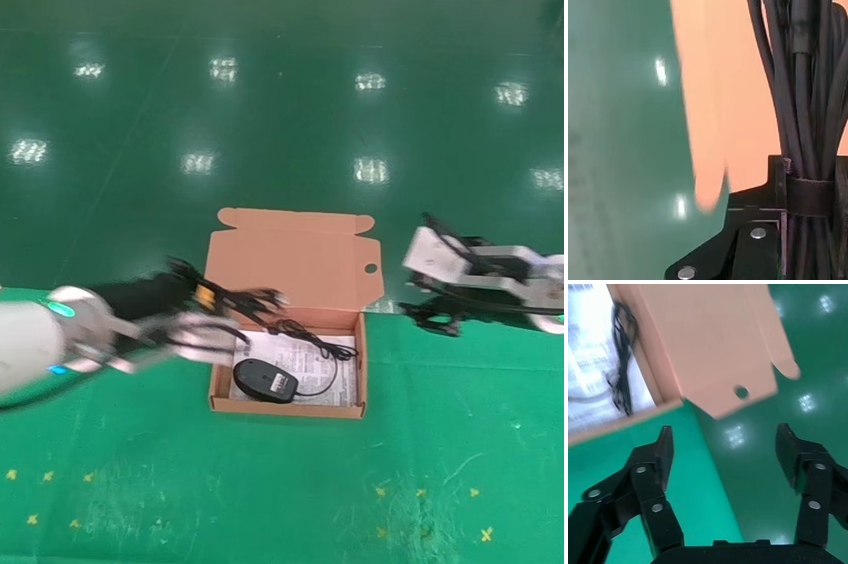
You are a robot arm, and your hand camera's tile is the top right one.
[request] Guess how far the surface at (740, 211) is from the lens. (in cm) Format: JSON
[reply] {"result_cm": 13.5}
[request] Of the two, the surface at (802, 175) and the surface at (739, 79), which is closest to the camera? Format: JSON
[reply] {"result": "surface at (802, 175)"}
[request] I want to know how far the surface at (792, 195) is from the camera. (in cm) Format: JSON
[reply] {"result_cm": 15.1}
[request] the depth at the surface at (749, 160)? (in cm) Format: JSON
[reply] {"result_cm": 45.8}
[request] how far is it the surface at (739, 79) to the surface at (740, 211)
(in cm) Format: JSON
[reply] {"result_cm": 33.5}
